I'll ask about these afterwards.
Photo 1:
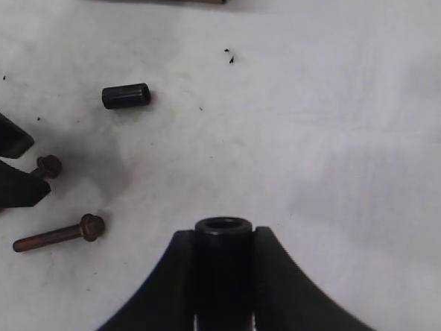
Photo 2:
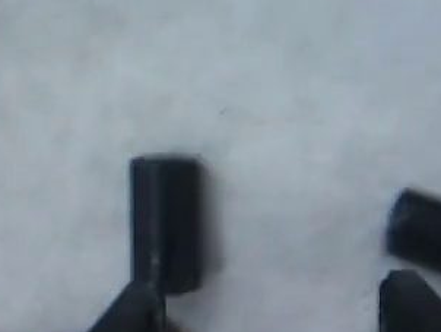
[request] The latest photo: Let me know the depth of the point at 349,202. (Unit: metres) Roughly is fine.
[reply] 0.19 m
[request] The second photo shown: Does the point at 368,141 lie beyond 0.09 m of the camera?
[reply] yep
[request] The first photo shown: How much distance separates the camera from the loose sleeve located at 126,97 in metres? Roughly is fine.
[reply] 0.27 m
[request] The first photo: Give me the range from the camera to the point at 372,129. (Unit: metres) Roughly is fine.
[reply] 0.24 m
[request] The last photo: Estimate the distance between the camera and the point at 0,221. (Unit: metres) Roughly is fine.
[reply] 0.20 m
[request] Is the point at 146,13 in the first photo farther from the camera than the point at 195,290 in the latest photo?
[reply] yep
